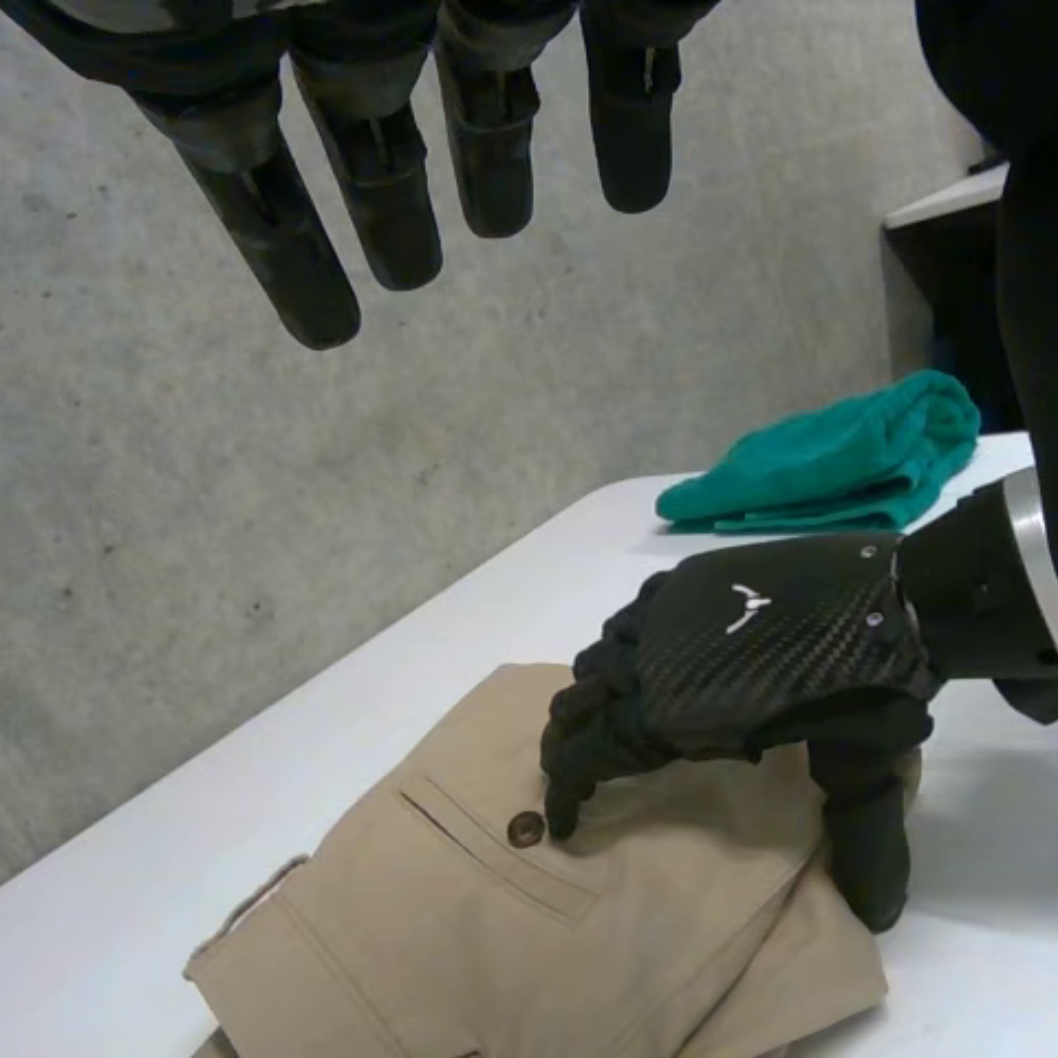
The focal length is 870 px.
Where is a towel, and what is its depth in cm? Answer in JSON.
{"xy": [865, 461], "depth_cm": 61.8}
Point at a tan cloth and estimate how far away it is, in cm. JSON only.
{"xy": [673, 931], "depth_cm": 27.9}
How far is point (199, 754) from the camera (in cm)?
65.6
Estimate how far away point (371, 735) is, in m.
0.586
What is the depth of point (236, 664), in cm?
68.7
